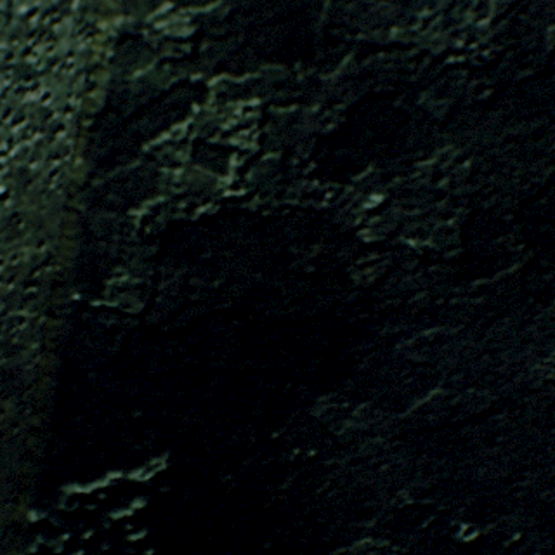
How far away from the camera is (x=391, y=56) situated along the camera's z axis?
1.66 feet

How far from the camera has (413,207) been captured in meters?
0.51

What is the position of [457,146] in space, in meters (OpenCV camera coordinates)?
(0.15, -0.11, 0.52)

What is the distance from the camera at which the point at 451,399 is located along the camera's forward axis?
520 millimetres

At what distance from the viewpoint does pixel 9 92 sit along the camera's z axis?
0.45m

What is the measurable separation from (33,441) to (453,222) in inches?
16.4

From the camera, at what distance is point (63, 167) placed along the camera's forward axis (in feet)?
1.50

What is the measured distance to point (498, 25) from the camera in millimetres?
523

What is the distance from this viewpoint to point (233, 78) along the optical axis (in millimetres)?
482

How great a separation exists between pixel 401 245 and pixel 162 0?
0.91 feet

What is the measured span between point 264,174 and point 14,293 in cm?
23

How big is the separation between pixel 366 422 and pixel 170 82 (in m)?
0.34

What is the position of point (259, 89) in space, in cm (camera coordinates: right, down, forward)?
(-2, -15, 49)

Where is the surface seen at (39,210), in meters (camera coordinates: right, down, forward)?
(-0.20, -0.05, 0.45)

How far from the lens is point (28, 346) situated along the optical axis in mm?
452

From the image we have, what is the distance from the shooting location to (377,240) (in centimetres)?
51
